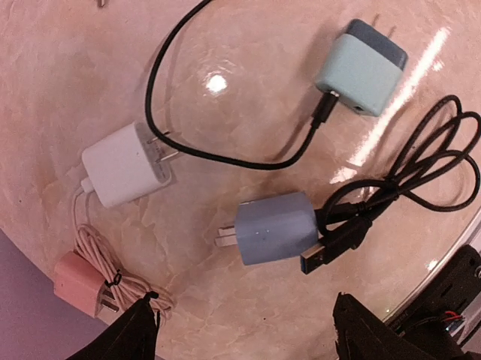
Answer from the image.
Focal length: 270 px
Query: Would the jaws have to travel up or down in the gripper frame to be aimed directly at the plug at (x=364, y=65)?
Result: up
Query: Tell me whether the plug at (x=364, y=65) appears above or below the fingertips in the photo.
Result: above
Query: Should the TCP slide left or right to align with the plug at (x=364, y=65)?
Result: right
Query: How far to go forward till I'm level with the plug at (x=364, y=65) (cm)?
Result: ~7 centimetres
